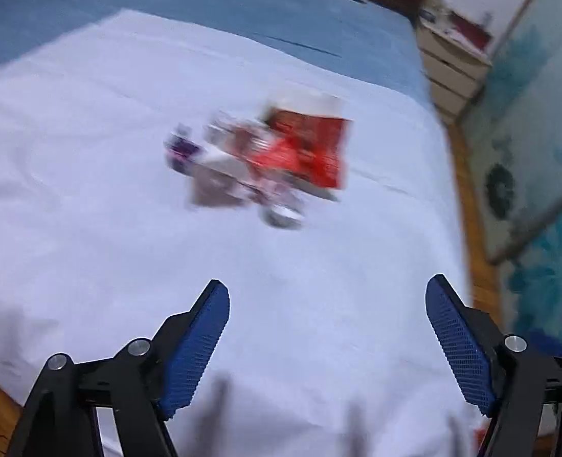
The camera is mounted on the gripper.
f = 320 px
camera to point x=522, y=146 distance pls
~1063mm.
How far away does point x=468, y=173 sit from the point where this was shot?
~1466mm.
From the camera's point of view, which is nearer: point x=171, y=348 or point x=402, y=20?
Point x=171, y=348.
